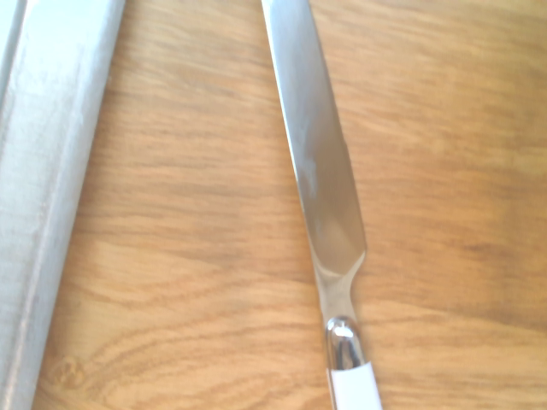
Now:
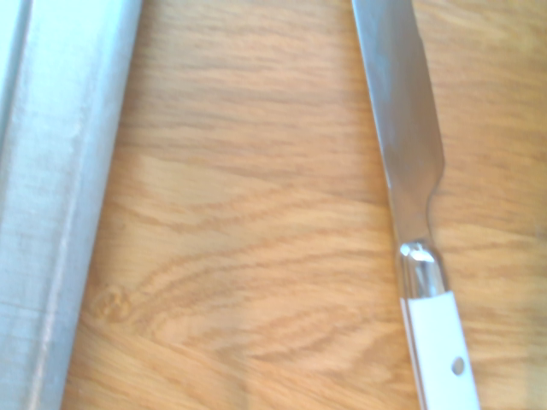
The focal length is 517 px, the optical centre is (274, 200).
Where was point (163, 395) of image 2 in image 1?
out of view
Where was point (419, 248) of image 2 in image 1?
[341, 325]
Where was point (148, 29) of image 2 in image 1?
[104, 129]
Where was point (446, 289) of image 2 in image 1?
[365, 361]
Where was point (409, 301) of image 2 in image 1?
[332, 372]
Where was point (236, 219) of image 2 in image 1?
[182, 296]
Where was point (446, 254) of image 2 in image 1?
[368, 327]
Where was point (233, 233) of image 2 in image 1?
[179, 309]
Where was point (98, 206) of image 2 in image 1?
[56, 290]
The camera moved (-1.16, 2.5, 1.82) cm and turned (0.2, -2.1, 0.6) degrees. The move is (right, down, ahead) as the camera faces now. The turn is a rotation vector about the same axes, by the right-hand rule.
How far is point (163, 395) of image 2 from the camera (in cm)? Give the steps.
Same point in image 1: out of view, so can't triangulate
Depth by eye ≈ 14.2 cm
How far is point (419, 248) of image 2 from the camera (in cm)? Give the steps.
Same point in image 1: (341, 325)
Lens distortion: small
With the camera's turn undone = (341, 325) rotated by (-0.2, 2.1, -0.6) degrees = (362, 327)
Disparity in y = 327 - 248 = 79 px
Pixels from centre = 327 - 200 = 127 px
Depth = (focal length × move down - pixels from centre × move ahead) / disparity = (517 × 2.5 - 127 × 1.82) / 79 = (1292.5 - 231.14) / 79 = 1061.36 / 79 = 13.4 cm
